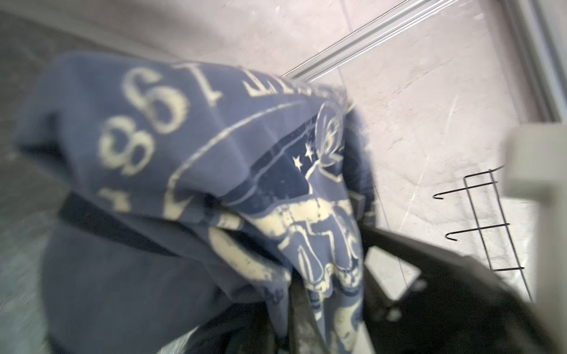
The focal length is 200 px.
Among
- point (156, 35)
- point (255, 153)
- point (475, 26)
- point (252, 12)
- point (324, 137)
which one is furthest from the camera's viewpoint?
point (475, 26)

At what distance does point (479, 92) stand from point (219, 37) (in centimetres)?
45.5

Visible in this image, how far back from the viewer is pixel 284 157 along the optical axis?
0.068 m

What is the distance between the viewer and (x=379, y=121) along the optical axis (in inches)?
16.56

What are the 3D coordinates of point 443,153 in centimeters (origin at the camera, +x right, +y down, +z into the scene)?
(30.9, -3.3, 38.1)

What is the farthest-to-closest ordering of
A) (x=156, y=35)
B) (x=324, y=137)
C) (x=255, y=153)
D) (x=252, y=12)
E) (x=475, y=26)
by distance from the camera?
(x=475, y=26)
(x=252, y=12)
(x=156, y=35)
(x=324, y=137)
(x=255, y=153)

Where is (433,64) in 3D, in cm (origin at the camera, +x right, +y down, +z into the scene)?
(28.0, -18.6, 36.8)

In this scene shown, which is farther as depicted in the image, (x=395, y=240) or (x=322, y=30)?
(x=322, y=30)

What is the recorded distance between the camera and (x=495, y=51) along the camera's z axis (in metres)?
0.331

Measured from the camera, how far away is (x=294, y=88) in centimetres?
7.8

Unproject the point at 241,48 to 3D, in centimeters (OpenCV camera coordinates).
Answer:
(-7.5, -20.9, 35.9)

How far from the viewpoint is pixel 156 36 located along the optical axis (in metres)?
0.269

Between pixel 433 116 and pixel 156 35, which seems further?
pixel 433 116

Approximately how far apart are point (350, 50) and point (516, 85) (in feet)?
0.919

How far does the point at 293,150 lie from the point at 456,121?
439 millimetres

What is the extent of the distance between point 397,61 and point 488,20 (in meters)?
0.136

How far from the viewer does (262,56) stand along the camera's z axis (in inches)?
15.96

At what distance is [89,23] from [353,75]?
1.372 ft

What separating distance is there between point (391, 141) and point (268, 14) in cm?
32.1

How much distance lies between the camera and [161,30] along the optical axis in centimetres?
27.0

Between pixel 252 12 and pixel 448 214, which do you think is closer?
pixel 252 12

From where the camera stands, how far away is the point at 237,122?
0.176ft

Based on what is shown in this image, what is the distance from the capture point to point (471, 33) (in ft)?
1.116
